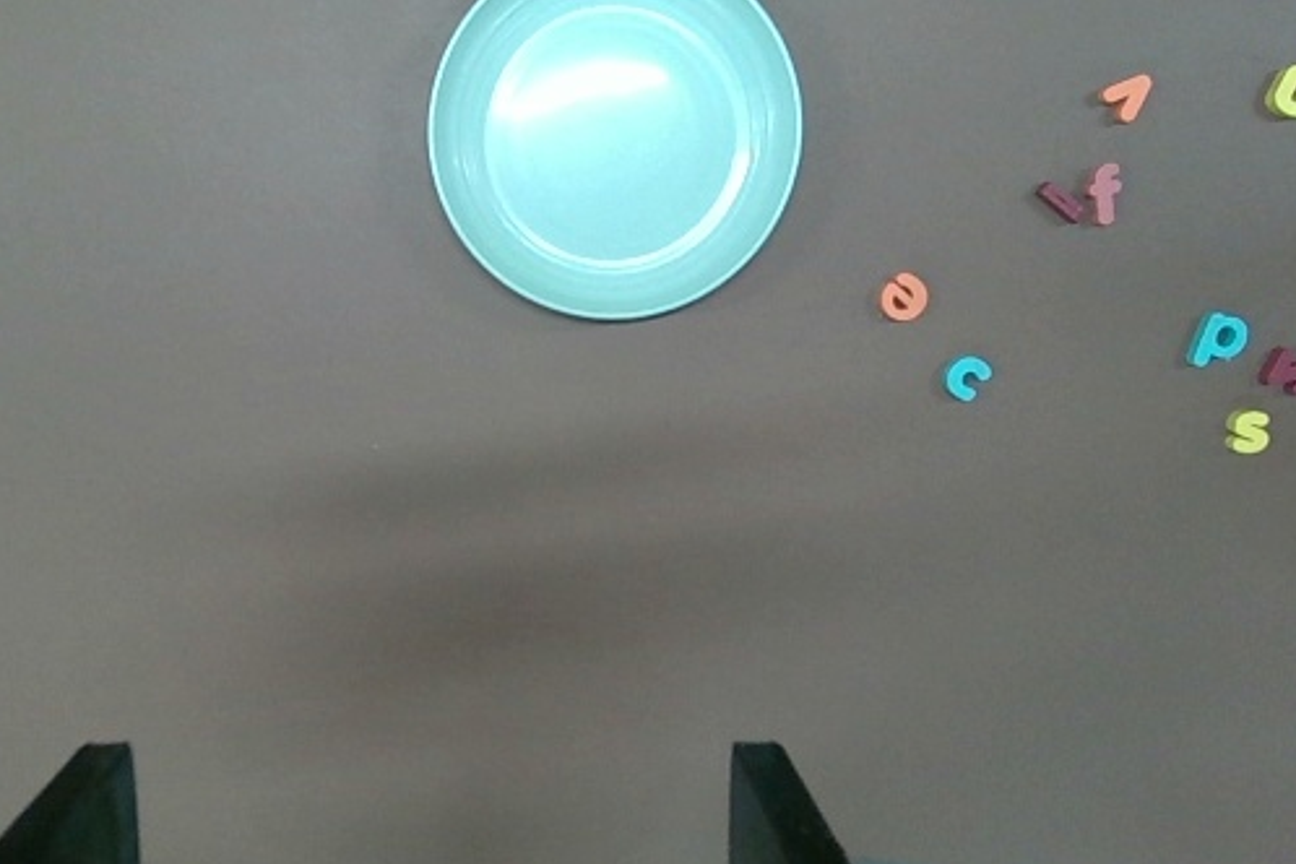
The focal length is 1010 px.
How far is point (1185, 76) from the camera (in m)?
0.544
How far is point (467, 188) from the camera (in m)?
0.546
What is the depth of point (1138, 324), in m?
0.565
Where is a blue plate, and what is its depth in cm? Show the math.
Pixel: (615, 123)
Edges: (430, 128), (800, 128)
Apparent span = 800 - 430 = 370 px
True span ≈ 19.6 cm
Distance from the camera = focal length · true span / apparent span = 1010 · 19.6 / 370 = 53.5 cm
